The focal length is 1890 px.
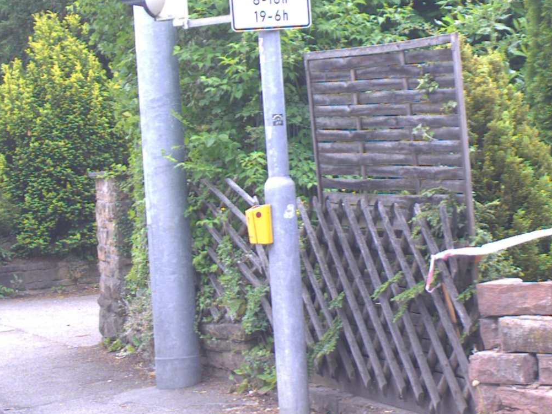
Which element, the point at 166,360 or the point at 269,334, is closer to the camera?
the point at 269,334

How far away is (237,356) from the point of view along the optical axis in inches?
442

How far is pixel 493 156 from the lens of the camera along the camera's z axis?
30.5 feet

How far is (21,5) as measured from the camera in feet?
78.7

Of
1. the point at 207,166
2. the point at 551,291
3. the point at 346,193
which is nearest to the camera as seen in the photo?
the point at 551,291

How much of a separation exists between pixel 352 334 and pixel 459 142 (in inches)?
58.0

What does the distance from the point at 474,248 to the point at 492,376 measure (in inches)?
25.1

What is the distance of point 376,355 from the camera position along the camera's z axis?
9691 mm

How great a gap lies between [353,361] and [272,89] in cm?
204

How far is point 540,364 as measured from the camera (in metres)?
8.12

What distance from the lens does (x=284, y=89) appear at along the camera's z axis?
11.1 meters

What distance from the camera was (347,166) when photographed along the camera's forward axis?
1004 cm

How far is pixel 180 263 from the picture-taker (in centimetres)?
1127

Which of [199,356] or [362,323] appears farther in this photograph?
[199,356]

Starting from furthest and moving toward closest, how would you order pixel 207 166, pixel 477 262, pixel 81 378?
1. pixel 81 378
2. pixel 207 166
3. pixel 477 262

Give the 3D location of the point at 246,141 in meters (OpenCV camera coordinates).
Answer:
(-0.18, -0.39, 11.28)

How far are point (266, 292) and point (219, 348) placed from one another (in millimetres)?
618

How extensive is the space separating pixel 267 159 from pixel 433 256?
2.20 metres

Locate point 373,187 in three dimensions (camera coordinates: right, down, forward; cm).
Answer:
(58, -11, 1125)

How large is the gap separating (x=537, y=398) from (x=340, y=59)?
3.67m

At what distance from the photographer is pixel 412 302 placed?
913cm

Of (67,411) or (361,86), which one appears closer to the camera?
(361,86)

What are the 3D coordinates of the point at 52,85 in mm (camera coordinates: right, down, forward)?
(-2495, -1353, 21035)
